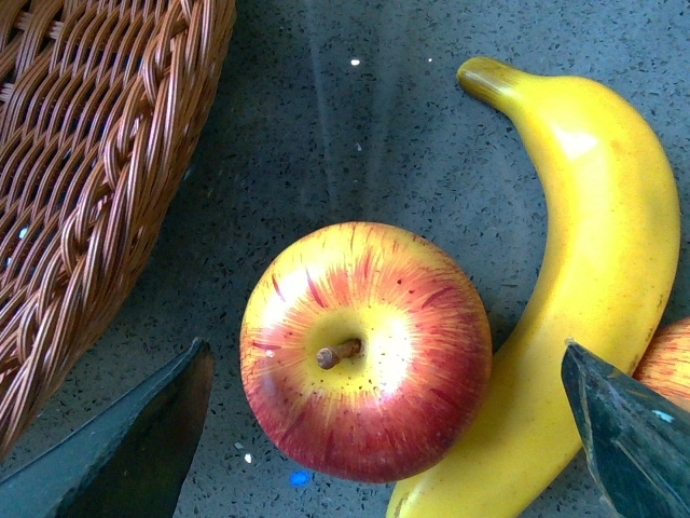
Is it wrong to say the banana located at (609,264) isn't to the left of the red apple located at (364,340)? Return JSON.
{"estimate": "no"}

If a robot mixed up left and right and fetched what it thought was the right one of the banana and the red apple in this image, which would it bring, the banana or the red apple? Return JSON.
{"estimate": "the red apple"}

